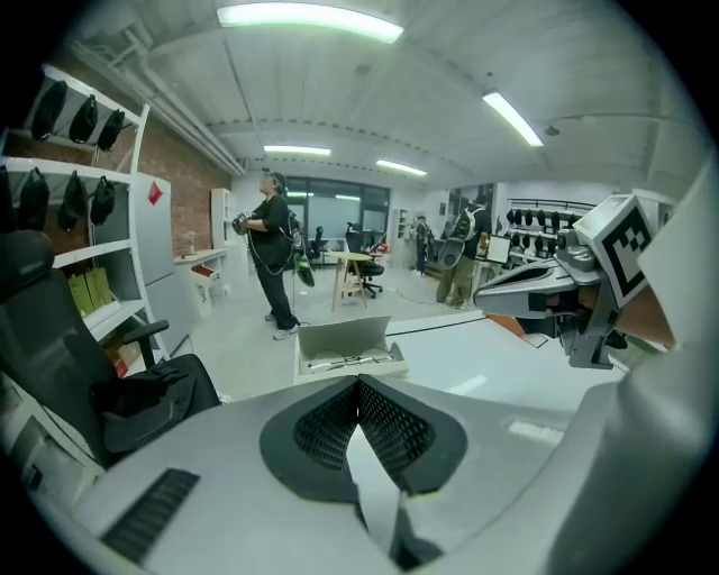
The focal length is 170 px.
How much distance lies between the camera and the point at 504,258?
2306mm

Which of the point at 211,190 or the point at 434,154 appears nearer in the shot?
the point at 211,190

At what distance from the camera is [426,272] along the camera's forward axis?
4487 mm

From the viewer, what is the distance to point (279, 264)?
1.47 metres

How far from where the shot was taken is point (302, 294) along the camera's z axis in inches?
107.12

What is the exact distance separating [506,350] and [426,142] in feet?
12.54

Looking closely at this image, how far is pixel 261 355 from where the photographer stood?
4.230ft

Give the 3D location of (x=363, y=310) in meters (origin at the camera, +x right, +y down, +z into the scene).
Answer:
(0.064, 0.305, 2.342)

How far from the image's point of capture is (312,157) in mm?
3664

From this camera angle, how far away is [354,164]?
4.06 meters

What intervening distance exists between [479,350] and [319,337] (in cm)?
32.9

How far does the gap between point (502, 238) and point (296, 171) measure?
5014 mm

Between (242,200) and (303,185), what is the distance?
1.74m

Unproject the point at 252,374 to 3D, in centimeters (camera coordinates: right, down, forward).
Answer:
(-80.8, 65.2, 108.2)

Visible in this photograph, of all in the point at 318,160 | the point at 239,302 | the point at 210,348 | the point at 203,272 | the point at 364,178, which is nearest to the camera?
the point at 210,348

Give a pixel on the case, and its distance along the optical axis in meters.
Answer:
[348, 348], 0.290 meters

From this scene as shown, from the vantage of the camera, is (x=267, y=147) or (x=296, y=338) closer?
(x=296, y=338)

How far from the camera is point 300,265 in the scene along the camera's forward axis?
1709mm
